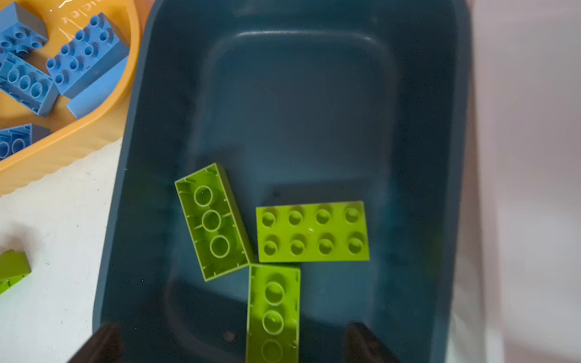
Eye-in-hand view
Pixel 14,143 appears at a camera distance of 209 mm.
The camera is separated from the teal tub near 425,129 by 176 mm.
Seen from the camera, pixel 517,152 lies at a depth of 208 mm.
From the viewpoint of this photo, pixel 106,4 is 234 mm away.
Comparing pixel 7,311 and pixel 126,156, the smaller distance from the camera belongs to pixel 126,156.
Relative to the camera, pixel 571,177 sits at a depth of 206 mm.
